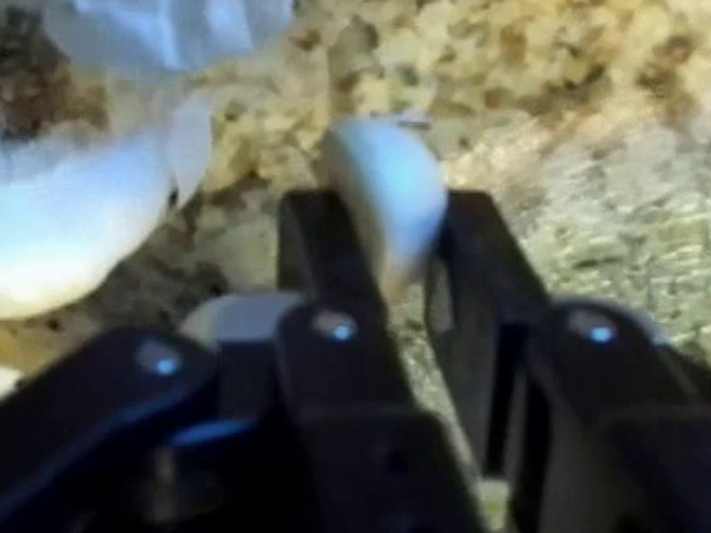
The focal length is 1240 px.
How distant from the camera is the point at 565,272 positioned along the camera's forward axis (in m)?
0.223

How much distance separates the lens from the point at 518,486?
13.8 centimetres

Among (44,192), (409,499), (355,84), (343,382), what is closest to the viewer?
(409,499)

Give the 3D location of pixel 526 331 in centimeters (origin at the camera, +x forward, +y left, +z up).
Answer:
(13.4, -1.7, -0.7)

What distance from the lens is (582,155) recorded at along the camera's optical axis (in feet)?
0.688

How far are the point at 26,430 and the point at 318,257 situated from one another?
0.167 ft

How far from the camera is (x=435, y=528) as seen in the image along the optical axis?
9.3 cm

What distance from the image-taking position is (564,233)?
0.218 metres

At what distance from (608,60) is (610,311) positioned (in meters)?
0.075

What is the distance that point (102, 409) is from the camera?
110mm

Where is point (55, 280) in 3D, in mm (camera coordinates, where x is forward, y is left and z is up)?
(167, 41, -2)

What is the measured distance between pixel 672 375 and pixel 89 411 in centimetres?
5.7

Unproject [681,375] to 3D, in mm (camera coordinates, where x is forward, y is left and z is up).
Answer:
(133, -32, -11)

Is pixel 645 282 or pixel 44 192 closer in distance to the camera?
pixel 44 192

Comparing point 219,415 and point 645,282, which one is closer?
point 219,415

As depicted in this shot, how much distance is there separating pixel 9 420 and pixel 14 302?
0.204 ft

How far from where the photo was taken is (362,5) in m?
0.192

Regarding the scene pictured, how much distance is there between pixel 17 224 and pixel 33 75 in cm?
2.0

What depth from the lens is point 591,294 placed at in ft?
0.739

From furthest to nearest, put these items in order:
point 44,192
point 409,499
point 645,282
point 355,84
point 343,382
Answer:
point 645,282 > point 355,84 > point 44,192 > point 343,382 > point 409,499

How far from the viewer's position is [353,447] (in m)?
0.101

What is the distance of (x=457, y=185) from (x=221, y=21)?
73 mm

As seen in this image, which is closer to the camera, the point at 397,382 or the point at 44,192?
the point at 397,382
